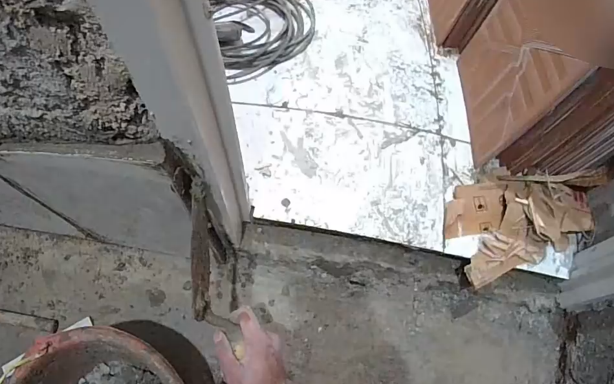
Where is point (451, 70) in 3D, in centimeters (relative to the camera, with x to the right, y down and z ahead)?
(31.5, -25.8, 77.8)

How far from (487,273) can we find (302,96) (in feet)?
1.423

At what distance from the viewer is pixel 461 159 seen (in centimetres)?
68.9

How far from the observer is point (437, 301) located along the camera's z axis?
2.269 feet

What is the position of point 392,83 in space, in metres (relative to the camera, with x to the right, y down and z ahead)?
(0.171, -0.208, 0.736)

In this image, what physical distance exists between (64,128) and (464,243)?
0.588 m

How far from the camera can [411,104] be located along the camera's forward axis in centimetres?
72.0

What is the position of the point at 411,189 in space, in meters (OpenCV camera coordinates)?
(0.176, -0.010, 0.654)

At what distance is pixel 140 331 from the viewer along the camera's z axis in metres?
0.670

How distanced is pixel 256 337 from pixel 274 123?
374mm

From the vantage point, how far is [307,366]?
0.641m

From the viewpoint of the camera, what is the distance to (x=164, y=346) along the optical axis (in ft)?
2.205

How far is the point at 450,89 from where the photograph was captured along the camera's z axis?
2.470 feet

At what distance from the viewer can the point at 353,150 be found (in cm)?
66.9

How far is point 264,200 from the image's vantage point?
0.623 meters

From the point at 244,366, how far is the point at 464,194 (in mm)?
455

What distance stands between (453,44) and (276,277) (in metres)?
0.599
